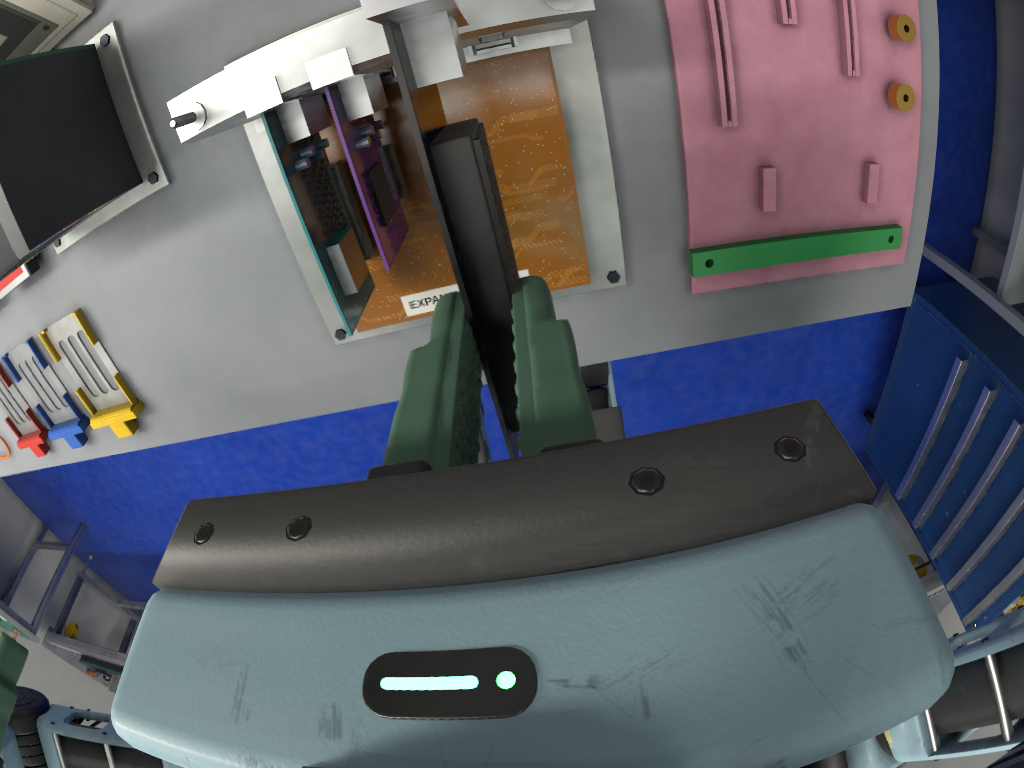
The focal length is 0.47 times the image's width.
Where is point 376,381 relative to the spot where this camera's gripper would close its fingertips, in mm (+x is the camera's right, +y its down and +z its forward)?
(-99, 21, 207)

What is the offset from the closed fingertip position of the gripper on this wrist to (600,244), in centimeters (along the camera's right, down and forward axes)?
(6.1, -6.5, 14.1)

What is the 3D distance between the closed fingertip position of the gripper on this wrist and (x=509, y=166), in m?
0.14

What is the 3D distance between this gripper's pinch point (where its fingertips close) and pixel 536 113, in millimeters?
152

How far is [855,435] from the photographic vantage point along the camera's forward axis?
1618 millimetres

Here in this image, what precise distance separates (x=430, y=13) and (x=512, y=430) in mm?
132

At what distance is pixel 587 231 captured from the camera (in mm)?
286

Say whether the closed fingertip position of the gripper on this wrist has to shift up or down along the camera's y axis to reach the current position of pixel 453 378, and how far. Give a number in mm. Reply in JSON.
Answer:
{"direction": "down", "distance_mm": 22}

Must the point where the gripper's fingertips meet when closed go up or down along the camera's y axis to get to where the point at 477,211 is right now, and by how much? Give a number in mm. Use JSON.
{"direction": "up", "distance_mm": 22}

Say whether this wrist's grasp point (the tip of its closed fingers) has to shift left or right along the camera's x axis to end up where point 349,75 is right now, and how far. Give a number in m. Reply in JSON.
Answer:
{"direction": "left", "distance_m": 0.058}

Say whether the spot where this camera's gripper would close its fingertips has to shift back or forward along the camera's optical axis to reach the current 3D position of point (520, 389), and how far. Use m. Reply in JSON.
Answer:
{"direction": "back", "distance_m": 0.050}

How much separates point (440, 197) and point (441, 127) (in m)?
0.04

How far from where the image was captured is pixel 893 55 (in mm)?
194

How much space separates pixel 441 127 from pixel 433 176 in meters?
0.04

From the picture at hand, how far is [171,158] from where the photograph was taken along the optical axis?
23.9 cm

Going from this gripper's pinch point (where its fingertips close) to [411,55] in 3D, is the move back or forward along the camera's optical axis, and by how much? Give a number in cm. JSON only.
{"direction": "back", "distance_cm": 5.0}

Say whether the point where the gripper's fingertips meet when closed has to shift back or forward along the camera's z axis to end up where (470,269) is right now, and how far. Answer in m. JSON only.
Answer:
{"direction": "back", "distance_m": 0.020}

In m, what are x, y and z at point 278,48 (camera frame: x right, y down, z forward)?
(-0.093, -0.134, 0.143)

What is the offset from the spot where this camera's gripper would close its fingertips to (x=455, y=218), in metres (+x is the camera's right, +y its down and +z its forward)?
(-0.010, -0.021, -0.030)

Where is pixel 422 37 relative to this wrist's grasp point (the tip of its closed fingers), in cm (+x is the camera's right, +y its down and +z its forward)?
(-1.8, -6.4, -5.3)
